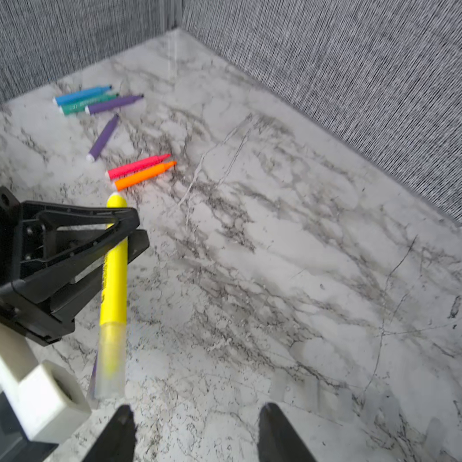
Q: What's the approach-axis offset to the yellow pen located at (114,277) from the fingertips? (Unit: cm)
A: 9.9 centimeters.
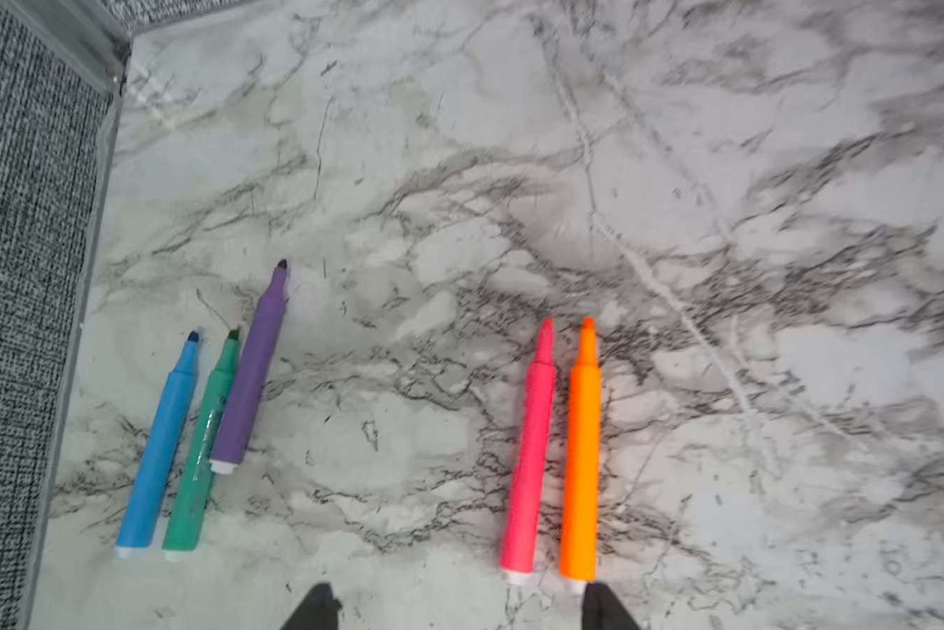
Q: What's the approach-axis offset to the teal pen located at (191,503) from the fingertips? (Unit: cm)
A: 13.2 centimeters.
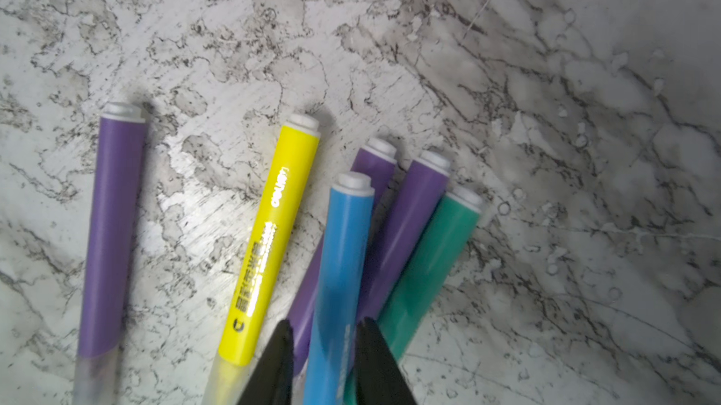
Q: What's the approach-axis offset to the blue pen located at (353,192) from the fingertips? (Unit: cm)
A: 2.7 centimeters.
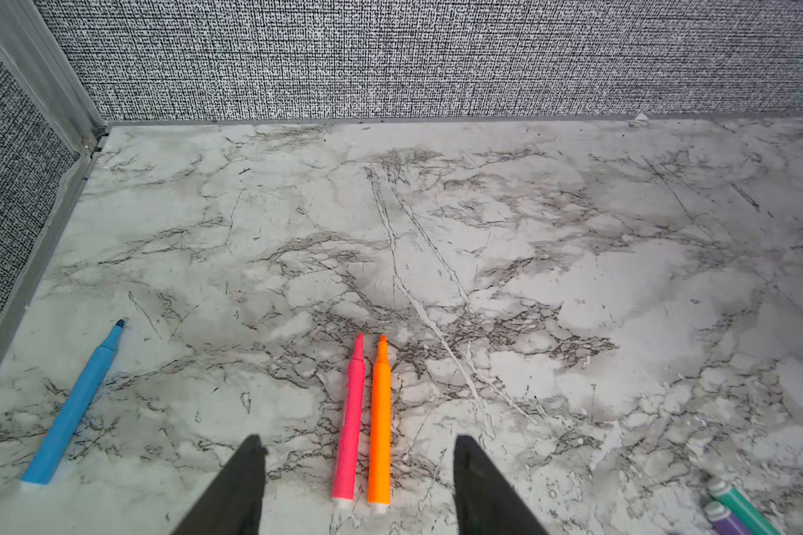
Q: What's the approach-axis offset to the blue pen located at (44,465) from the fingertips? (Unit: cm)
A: 9.5 centimeters.
